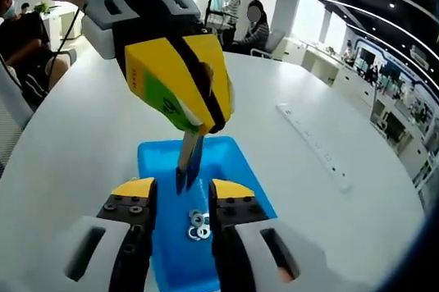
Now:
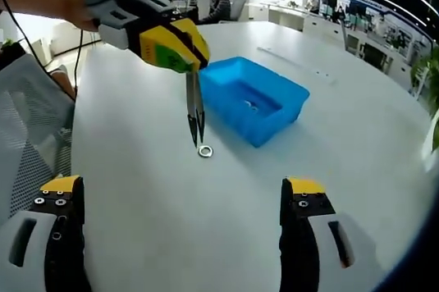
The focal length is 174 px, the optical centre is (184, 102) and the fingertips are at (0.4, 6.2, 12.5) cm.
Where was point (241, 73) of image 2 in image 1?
[223, 159]
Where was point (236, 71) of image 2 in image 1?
[216, 153]
